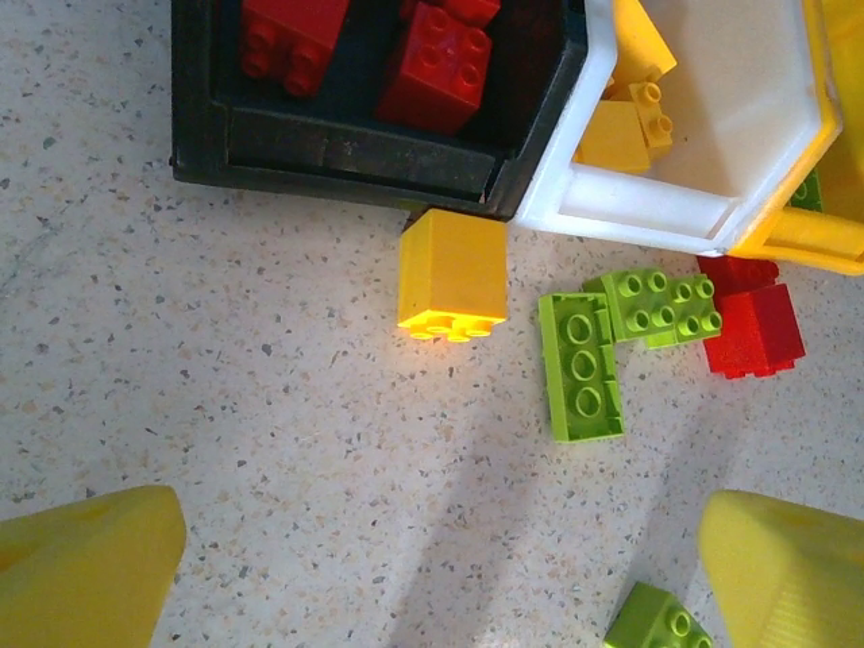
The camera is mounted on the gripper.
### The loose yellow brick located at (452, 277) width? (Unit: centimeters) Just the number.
4.2

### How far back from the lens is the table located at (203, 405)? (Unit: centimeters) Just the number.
17.6

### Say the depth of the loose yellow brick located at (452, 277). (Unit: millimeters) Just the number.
187

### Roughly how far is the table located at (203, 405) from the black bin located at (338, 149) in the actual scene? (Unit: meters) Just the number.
0.096

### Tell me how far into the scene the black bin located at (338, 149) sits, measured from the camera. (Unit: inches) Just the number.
6.7

